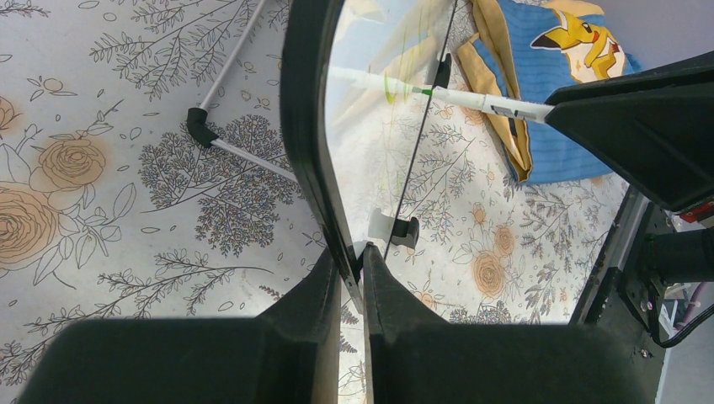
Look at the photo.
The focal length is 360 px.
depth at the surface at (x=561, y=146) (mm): 406
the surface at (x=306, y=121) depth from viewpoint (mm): 64
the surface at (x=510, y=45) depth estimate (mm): 373
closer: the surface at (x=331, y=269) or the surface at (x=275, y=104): surface at (x=331, y=269)
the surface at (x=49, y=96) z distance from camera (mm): 188
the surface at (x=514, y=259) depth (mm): 344
